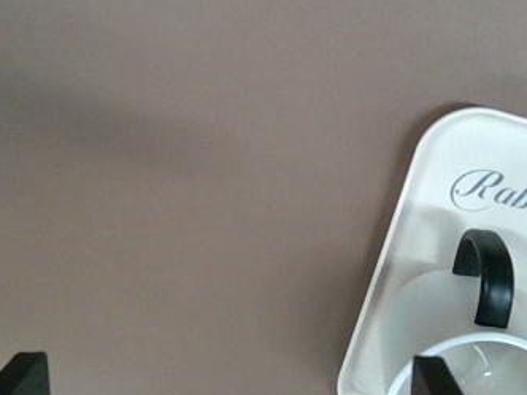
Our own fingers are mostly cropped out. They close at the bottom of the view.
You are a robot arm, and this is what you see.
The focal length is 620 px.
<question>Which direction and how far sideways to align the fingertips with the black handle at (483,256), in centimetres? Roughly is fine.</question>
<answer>right 12</answer>
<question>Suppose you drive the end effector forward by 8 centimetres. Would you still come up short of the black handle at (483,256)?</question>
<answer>Yes</answer>
